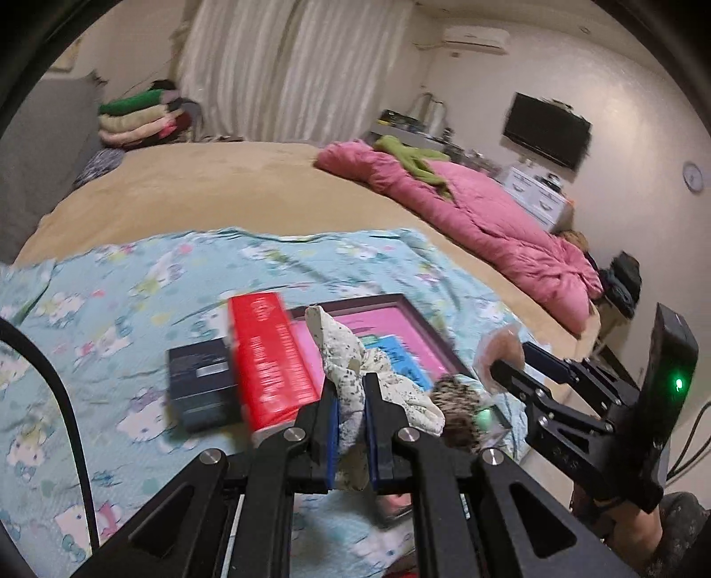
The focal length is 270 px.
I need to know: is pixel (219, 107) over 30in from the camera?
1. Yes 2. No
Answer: 1.
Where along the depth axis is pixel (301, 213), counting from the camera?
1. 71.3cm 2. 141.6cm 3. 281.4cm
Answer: 1.
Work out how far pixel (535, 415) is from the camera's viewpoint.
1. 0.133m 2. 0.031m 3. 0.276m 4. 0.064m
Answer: 1.
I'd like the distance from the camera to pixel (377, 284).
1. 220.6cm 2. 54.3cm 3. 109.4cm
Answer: 2.
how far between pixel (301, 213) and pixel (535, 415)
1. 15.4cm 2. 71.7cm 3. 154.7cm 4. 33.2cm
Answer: 2.
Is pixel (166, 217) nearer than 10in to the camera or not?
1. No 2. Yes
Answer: 1.
